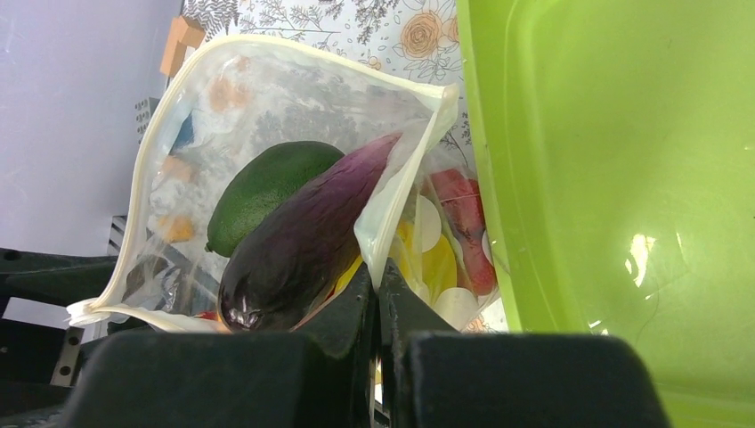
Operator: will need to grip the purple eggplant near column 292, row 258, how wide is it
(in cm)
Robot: Maybe 3.9cm.
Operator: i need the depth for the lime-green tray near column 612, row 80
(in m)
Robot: The depth is 0.263m.
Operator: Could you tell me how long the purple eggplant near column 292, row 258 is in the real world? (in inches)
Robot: Roughly 3.6in at its longest.
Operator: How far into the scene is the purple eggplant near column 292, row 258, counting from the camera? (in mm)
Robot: Maybe 151mm.
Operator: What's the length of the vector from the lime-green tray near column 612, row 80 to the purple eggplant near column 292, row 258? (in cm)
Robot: Looks like 25.0cm.
